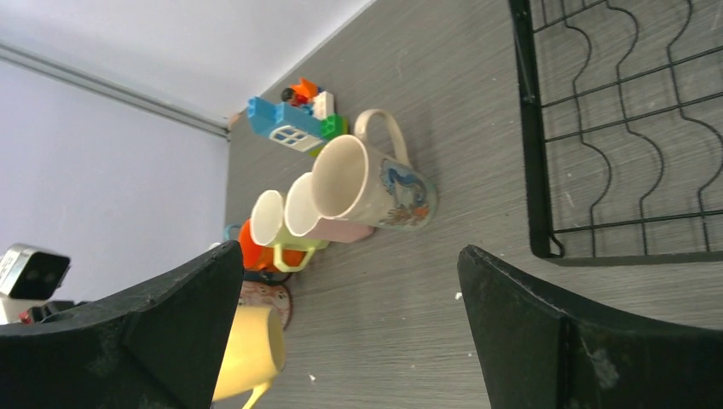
the pale pink mug at (345, 230) vs the cream mug at (387, 192) farther: The pale pink mug
pixel (362, 264) vs pixel (663, 19) farther: Pixel (362, 264)
pixel (240, 235) vs pixel (464, 322) farther: Pixel (240, 235)
